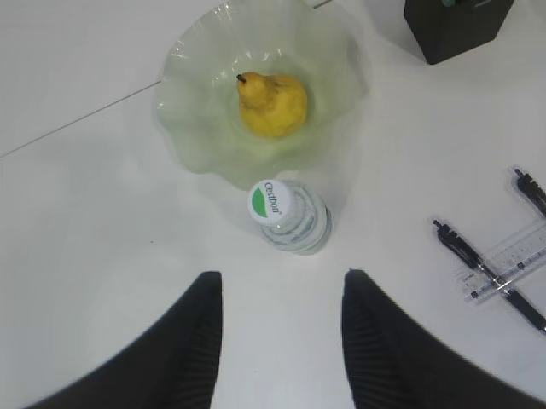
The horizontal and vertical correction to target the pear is 0.5 cm left and 0.5 cm up.
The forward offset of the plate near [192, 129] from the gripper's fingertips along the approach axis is 36.3 cm.
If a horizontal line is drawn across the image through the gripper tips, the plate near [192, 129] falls above it.
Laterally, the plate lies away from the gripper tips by 9.6 cm left.
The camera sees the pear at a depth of 41.7 cm.
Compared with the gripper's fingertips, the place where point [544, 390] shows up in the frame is lower.
